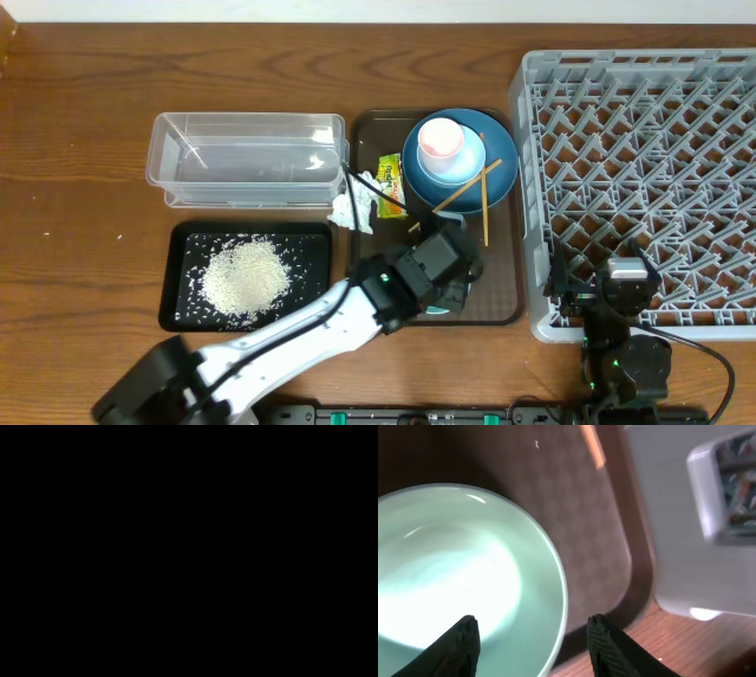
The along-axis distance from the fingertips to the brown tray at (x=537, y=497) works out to 11 centimetres.
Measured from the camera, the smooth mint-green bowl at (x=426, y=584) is 15 centimetres away.
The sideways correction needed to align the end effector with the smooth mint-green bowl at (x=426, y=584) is 6 centimetres left.
